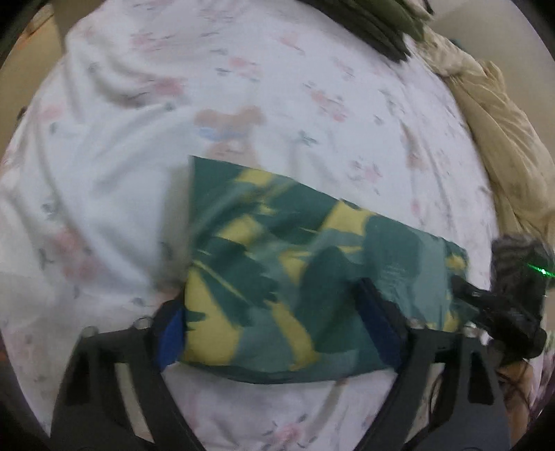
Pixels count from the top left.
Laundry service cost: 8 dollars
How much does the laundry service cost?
8 dollars

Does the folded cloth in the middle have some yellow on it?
Yes, the folded cloth has yellow patches on it.

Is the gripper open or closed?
The gripper is open.

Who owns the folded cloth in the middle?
Can't tell from the photo.

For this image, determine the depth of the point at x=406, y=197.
Approx. 212mm

